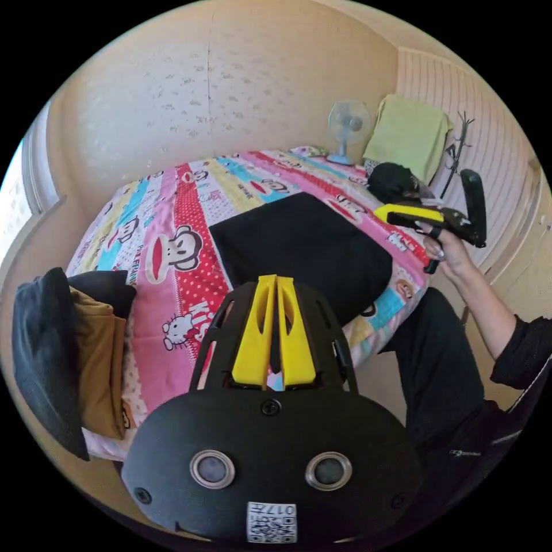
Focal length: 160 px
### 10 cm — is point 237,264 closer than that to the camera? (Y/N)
N

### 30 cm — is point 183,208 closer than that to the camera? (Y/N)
N

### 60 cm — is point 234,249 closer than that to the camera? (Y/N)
Y

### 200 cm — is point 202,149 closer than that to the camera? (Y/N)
Y

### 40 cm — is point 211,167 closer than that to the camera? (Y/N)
N

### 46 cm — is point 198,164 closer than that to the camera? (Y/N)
N

